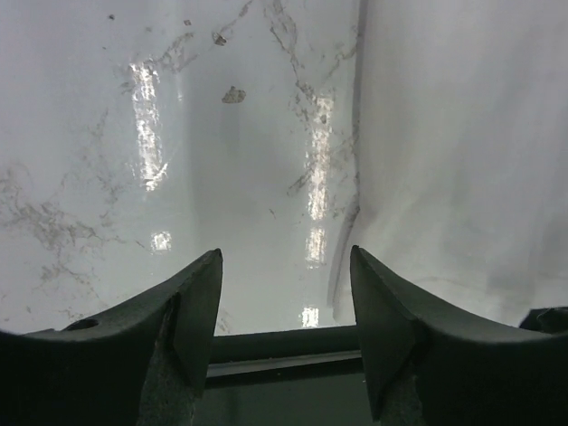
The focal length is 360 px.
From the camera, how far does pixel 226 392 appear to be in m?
0.229

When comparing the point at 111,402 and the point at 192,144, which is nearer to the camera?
the point at 111,402

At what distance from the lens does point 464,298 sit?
0.770ft

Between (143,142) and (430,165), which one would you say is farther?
(430,165)

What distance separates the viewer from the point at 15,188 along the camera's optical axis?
16.5 centimetres

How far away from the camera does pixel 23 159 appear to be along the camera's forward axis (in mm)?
162

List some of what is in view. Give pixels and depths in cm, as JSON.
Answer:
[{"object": "bench", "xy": [129, 131], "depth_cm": 16.5}, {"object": "white t-shirt", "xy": [463, 148], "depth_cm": 19.4}]

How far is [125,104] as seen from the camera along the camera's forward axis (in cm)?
16.0

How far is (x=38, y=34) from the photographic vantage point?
0.478ft

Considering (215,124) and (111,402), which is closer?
(111,402)

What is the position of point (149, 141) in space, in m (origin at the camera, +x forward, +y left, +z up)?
(0.168, 0.063, 0.034)

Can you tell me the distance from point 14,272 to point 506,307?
0.980ft

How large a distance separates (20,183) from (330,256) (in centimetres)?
16.1

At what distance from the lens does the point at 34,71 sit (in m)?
0.150

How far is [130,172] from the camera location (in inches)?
6.75

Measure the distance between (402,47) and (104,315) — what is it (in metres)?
0.168

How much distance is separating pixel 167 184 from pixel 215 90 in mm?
51

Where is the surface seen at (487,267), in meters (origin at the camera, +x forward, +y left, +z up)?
(0.229, -0.133, -0.036)
